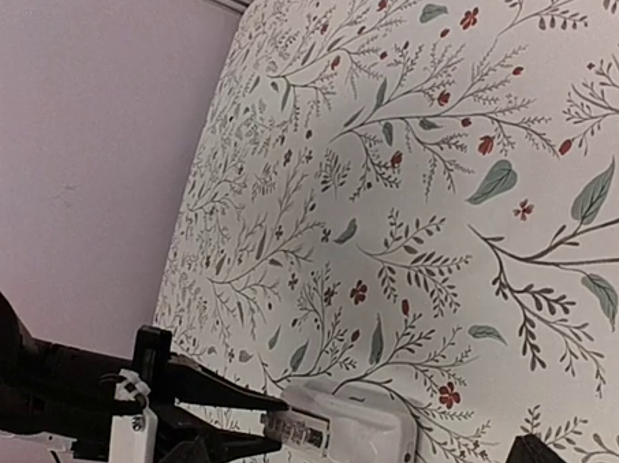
> Give the depth of point (551, 183) relative to the camera.
0.201 m
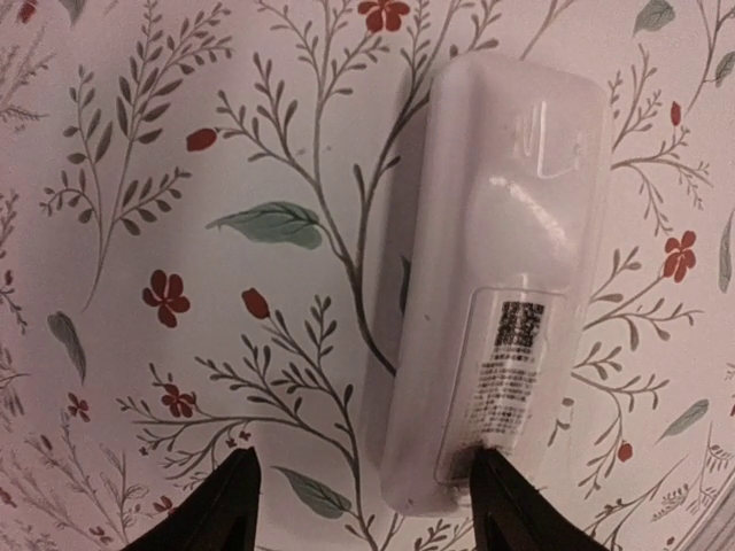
> Give the depth of point (306, 78) relative to the camera.
0.096 m
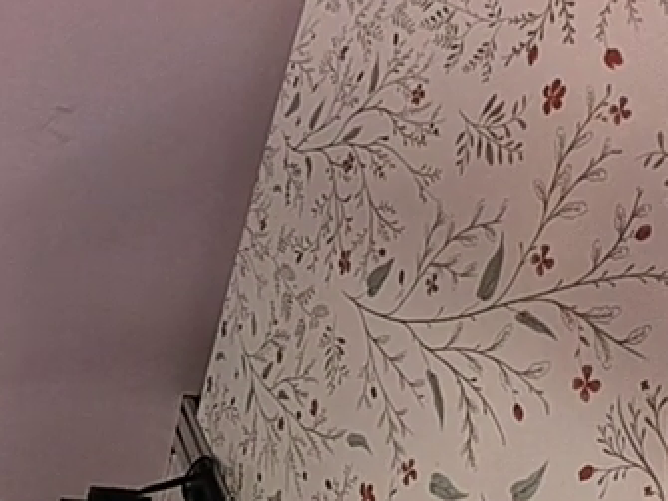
> Give the depth of point (343, 496) relative to the camera.
0.413 m
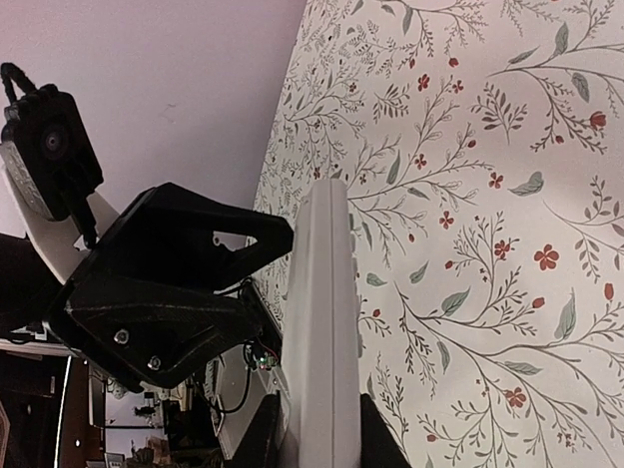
> Give the depth of point (312, 246) relative to the camera.
0.106 m
